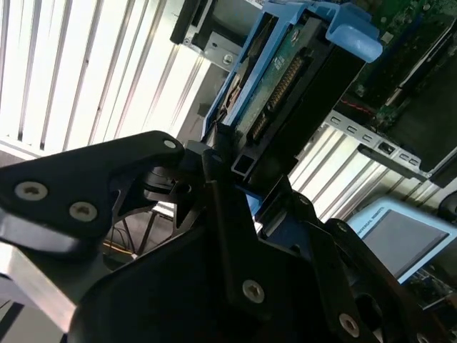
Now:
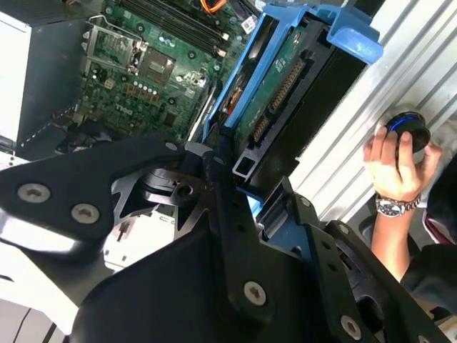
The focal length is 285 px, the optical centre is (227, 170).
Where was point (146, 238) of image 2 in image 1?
hidden
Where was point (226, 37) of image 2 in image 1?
out of view
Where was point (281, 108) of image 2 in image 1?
moved
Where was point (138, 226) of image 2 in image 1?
hidden
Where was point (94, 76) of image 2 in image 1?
hidden
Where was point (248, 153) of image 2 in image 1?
moved
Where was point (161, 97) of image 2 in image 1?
hidden
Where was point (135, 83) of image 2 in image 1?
hidden
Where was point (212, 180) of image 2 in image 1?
on the gripper
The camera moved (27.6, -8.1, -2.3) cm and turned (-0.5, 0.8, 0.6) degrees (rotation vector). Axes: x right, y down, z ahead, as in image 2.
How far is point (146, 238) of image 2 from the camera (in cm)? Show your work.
In image 1: hidden, so can't triangulate
Depth by eye ≈ 61.3 cm
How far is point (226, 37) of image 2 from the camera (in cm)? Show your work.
In image 1: out of view, so can't triangulate
Depth by eye ≈ 36.0 cm
